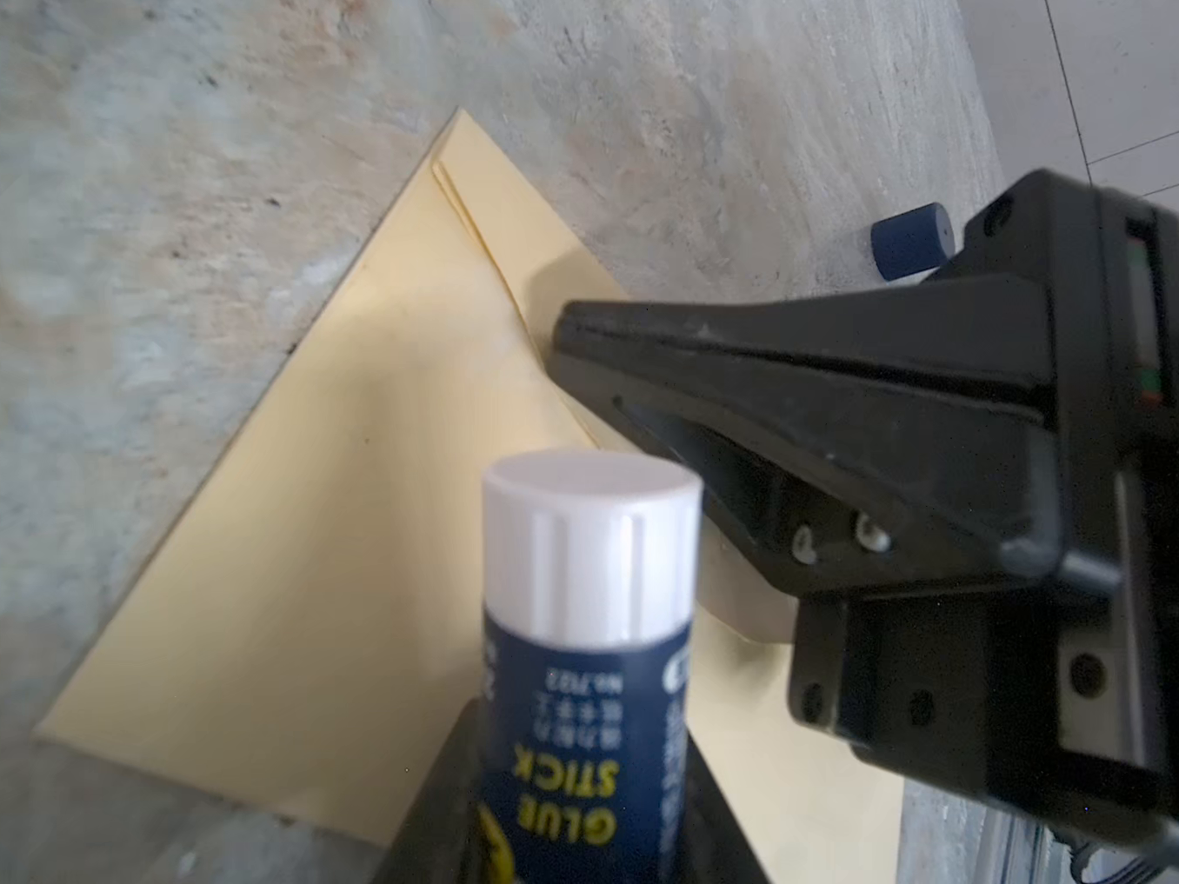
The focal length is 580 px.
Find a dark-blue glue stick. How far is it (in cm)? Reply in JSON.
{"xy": [586, 654], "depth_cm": 5.8}
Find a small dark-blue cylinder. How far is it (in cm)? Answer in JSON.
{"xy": [912, 239], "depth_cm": 24.8}
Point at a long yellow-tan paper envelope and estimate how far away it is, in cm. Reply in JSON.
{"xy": [309, 563], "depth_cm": 8.5}
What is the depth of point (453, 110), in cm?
11.6
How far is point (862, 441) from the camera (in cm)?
8.8
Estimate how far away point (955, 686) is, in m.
0.102
